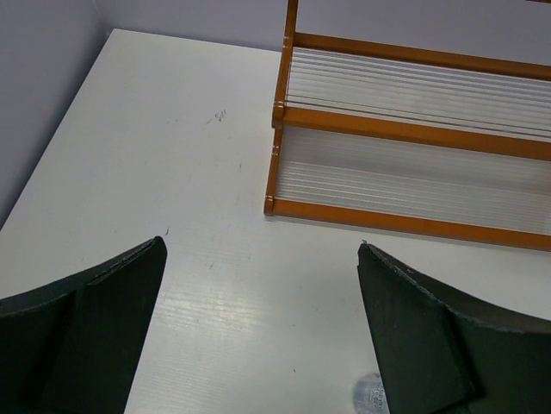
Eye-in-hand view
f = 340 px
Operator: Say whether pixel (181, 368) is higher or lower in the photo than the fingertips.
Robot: lower
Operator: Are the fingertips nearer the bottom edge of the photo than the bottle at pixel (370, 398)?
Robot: no
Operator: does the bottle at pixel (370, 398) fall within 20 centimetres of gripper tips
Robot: no
